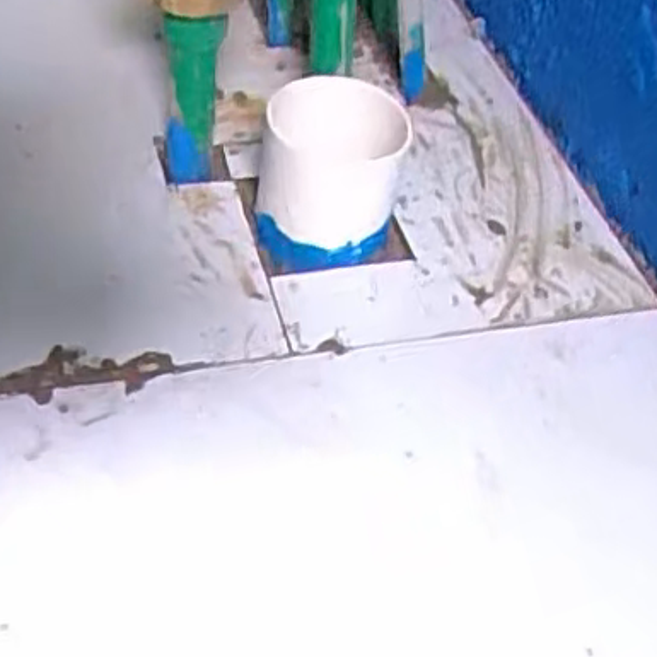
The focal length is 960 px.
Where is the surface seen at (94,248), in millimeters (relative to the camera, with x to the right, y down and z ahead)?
(-129, -44, 522)

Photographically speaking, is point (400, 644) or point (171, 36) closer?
point (400, 644)

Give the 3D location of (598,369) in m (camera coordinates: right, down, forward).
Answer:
(0.134, 0.020, 0.478)

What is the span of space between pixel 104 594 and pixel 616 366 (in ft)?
0.877

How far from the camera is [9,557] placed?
1.244ft

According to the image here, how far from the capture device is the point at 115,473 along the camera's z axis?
416 millimetres

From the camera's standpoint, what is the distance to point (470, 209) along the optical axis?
21.87 inches

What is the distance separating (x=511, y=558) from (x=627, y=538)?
0.055 meters

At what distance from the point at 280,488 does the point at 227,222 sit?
163 mm

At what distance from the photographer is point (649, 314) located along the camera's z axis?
51.2 cm

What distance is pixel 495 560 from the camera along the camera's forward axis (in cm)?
40.6

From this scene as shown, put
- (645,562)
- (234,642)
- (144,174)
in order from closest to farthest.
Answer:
(234,642) → (645,562) → (144,174)

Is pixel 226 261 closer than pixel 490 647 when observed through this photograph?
No

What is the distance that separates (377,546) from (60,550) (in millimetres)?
131

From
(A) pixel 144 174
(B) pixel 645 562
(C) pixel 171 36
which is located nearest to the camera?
(B) pixel 645 562

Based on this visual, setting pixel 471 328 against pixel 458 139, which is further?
pixel 458 139

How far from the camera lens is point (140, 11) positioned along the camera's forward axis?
62.8cm

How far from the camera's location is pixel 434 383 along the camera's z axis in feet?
1.529

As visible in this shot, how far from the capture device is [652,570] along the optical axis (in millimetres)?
411

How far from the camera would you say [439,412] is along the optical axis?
0.455 m

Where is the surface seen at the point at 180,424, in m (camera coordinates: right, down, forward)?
(-0.068, 0.044, 0.439)

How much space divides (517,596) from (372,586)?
5.9 centimetres

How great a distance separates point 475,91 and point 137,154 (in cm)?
23.5
